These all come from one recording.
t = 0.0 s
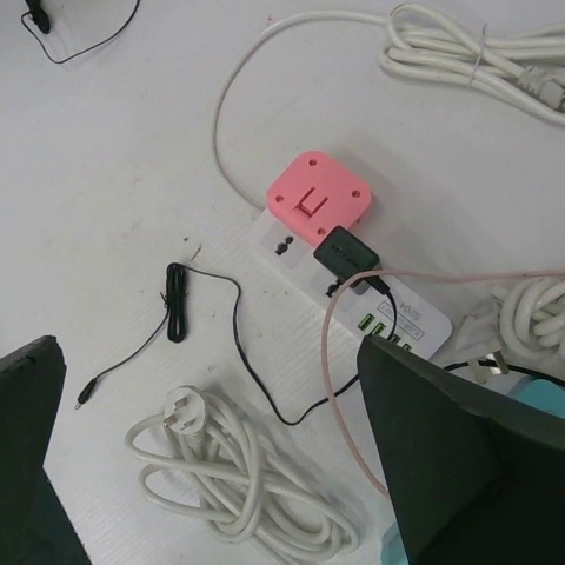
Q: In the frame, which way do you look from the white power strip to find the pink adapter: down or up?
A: up
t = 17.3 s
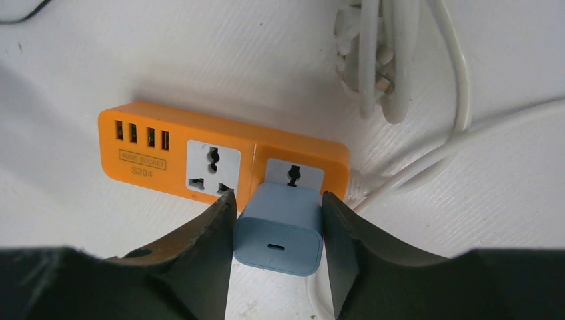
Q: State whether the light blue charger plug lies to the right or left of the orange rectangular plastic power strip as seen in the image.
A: right
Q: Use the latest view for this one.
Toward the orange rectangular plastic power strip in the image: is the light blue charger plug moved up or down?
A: up
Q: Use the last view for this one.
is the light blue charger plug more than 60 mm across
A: No
